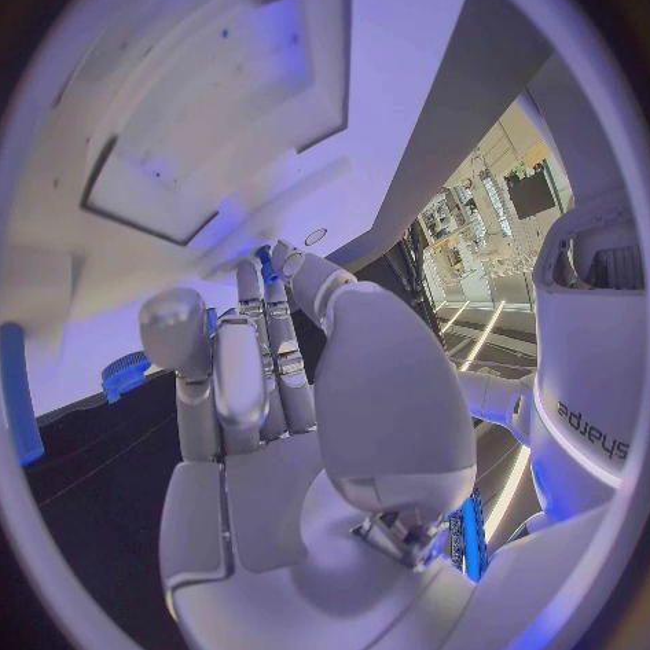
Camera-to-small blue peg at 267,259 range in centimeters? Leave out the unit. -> 12.6
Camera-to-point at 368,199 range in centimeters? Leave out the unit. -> 16.4
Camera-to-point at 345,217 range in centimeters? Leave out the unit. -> 17.1
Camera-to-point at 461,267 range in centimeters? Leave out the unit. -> 286.9
